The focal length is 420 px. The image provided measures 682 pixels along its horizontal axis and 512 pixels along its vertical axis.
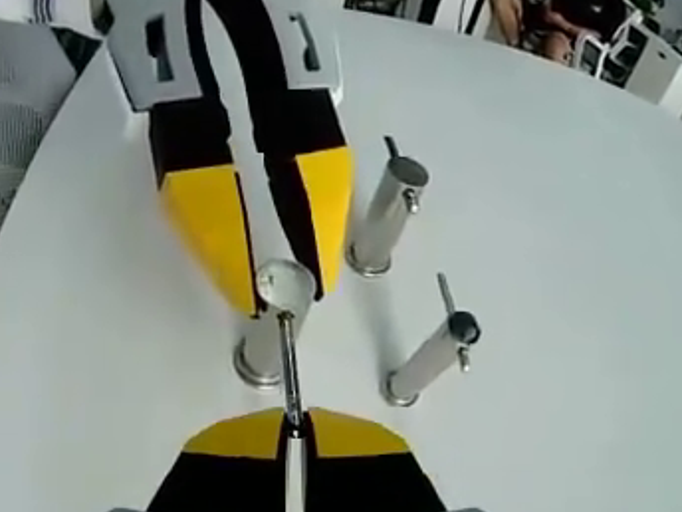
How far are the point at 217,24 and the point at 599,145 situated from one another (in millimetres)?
454

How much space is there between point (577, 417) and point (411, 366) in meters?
0.123

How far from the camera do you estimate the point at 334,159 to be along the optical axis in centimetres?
13.4

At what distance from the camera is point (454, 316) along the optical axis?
138mm

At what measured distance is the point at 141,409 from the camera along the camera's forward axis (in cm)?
15.0

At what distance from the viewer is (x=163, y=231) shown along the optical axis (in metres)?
0.206

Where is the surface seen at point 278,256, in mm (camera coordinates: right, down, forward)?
(-32, 1, 216)

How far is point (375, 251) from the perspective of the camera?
20.9 cm

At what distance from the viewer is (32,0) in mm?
138

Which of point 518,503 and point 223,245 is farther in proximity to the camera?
point 518,503

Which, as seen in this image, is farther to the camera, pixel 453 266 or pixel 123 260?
pixel 453 266

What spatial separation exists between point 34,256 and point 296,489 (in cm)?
16.9

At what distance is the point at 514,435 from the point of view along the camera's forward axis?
0.606 ft

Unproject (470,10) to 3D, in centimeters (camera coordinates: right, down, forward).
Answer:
(66.1, -113.1, 169.0)

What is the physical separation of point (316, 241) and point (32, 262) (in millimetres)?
153

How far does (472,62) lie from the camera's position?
0.461 meters

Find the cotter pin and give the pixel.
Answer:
[288, 372]
